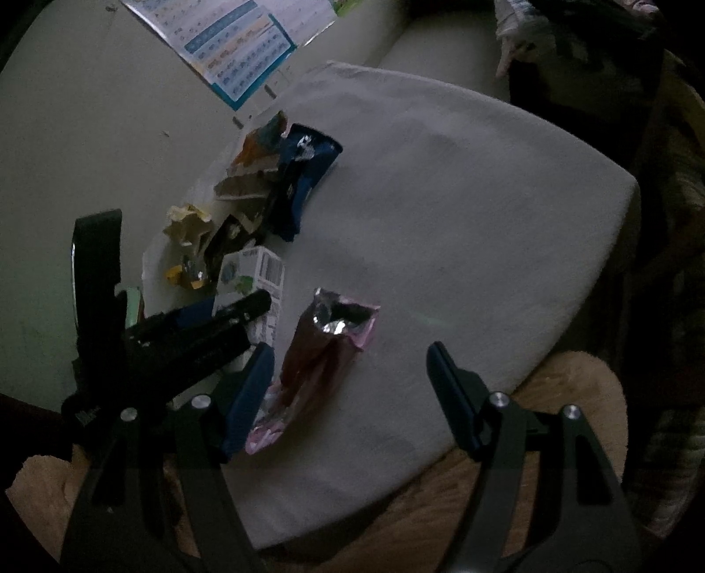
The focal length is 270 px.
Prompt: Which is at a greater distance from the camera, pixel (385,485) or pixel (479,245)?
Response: pixel (479,245)

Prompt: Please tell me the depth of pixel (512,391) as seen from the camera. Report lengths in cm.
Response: 13.7

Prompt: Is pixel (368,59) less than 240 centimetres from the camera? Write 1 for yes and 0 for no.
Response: 1

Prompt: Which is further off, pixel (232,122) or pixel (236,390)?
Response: pixel (232,122)

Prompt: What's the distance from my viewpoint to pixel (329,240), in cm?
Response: 23.9

